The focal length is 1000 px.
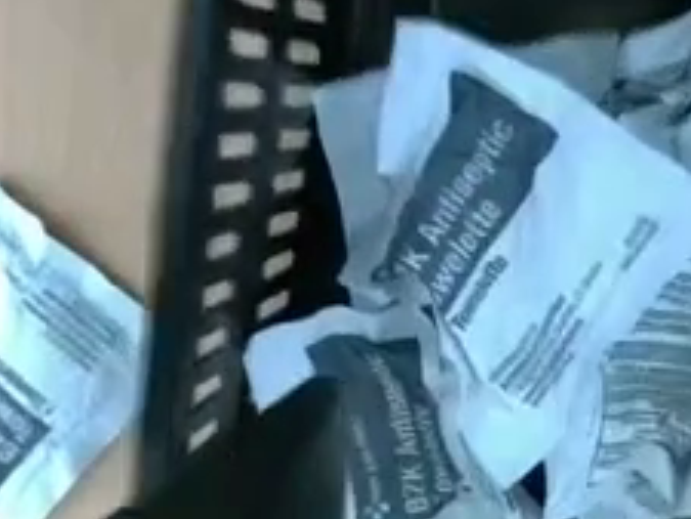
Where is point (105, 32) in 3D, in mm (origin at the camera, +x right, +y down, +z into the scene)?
(-41, -40, 178)

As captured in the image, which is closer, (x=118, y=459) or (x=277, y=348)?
(x=277, y=348)

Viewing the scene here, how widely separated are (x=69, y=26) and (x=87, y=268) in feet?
0.14

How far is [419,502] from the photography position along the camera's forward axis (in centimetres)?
16.3

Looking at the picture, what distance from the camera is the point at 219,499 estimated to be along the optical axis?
0.252 feet

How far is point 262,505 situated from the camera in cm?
7.7

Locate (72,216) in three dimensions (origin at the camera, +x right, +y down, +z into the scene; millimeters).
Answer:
(-49, -8, 185)

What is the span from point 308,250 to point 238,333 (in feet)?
0.08

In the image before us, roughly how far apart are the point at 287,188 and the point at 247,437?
69 mm

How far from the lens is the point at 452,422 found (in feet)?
0.51

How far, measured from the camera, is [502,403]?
0.15m

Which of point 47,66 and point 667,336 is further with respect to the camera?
point 47,66

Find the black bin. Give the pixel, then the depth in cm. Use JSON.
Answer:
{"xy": [204, 133], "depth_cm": 12.4}

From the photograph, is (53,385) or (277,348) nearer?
(277,348)

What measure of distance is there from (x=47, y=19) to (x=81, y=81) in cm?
1.2

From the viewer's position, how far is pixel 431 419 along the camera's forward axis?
158 millimetres

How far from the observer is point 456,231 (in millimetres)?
144

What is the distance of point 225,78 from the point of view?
0.13 m
